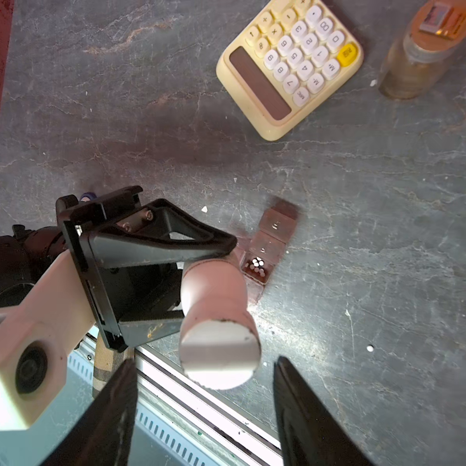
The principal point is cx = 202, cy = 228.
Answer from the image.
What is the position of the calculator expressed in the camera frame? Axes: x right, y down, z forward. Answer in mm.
[101, -171, 304]
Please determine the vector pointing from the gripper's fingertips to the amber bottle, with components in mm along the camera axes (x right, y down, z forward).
[171, -175, 107]
